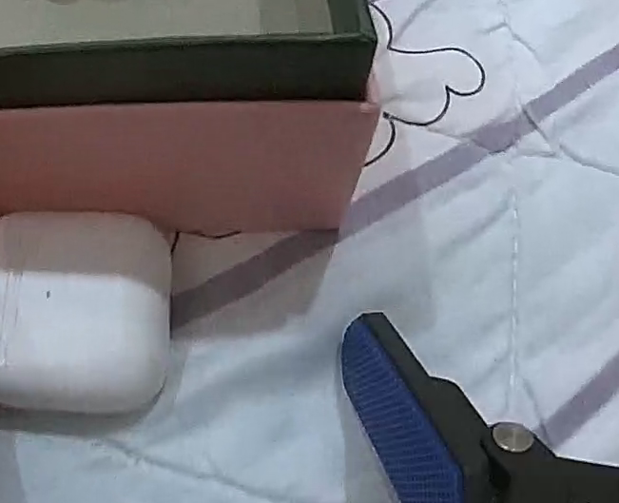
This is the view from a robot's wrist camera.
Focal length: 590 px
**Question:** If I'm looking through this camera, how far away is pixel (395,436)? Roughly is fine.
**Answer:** About 0.10 meters

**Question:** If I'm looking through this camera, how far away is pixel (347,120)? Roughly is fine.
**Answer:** About 0.10 meters

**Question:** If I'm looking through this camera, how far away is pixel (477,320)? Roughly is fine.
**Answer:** About 0.13 meters

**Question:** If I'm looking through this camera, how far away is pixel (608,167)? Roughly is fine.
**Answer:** About 0.15 meters

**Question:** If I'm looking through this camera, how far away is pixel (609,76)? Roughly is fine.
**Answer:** About 0.16 meters

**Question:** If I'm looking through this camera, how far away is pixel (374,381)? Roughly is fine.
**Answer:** About 0.11 meters

